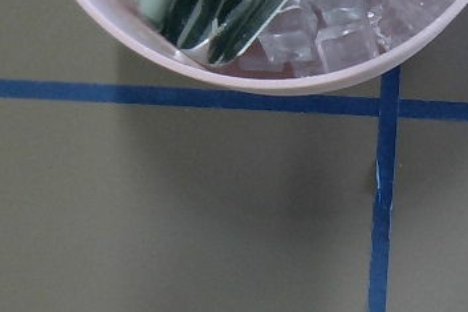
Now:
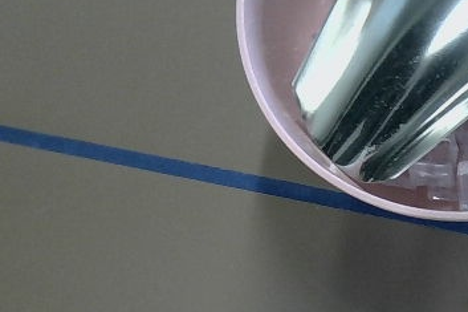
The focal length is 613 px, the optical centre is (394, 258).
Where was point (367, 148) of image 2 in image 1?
[213, 25]
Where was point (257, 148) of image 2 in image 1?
[109, 54]
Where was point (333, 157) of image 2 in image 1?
[177, 42]
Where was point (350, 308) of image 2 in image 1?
[240, 212]
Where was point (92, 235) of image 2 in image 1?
out of view
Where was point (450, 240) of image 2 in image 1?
[334, 125]
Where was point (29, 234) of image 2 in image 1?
out of view
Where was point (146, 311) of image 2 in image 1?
[22, 249]
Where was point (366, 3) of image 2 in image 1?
out of view
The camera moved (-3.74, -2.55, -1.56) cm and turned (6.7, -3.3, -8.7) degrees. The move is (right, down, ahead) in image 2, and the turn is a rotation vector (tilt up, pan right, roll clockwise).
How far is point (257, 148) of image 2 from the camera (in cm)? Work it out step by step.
In image 1: (109, 54)
Lens distortion: small
Corrected for the turn = (109, 54) rotated by (-6.7, 3.3, 8.7) degrees = (186, 99)
Parallax in x = 186 - 257 = -71 px
Pixels from centre = 186 - 394 = -208 px
Depth = (focal length * move right - pixels from centre * move ahead) / parallax = (613 * (-3.74) - (-208) * (-1.56)) / (-71) = (-2292.62 - 324.48) / (-71) = -2617.1 / (-71) = 36.9 cm
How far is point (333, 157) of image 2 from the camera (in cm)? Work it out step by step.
In image 1: (177, 42)
Lens distortion: small
Corrected for the turn = (177, 42) rotated by (-6.7, 3.3, 8.7) degrees = (251, 97)
Parallax in x = 251 - 333 = -82 px
Pixels from centre = 251 - 394 = -143 px
Depth = (focal length * move right - pixels from centre * move ahead) / parallax = (613 * (-3.74) - (-143) * (-1.56)) / (-82) = (-2292.62 - 223.08) / (-82) = -2515.7 / (-82) = 30.7 cm
